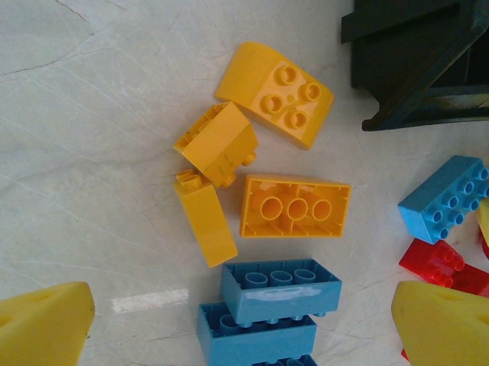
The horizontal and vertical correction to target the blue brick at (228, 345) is one centimetre left and seven centimetres down.
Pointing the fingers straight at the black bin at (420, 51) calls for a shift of eight centimetres right and seven centimetres up.
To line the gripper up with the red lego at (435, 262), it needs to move fourteen centimetres right.
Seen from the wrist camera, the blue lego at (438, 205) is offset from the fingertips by fourteen centimetres right.
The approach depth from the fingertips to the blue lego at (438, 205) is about eleven centimetres.
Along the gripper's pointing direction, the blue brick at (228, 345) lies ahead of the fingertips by three centimetres.
